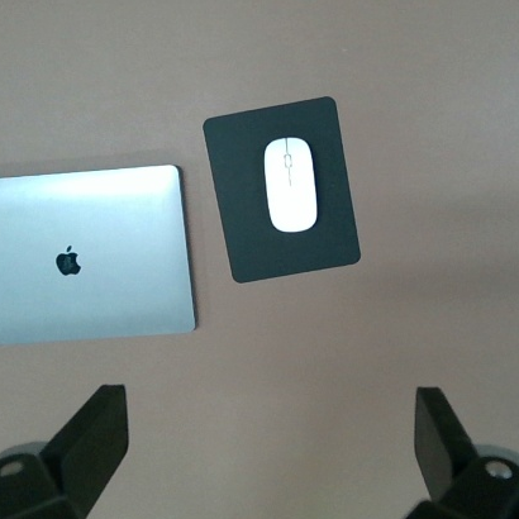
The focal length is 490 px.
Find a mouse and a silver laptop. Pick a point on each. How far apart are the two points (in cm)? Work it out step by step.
Mouse: pixel (287, 155), depth ≈ 58.3 cm
Silver laptop: pixel (67, 256), depth ≈ 61.1 cm
Offset across the image ≈ 30.2 cm
Depth offset = 61.1 - 58.3 = 2.8 cm
Straight-line distance = √(offset across the image² + depth offset²) = √(30.2² + 2.8²) = 30.3 cm
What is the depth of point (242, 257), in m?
0.62
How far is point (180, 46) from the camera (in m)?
0.59
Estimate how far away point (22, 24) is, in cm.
58.3
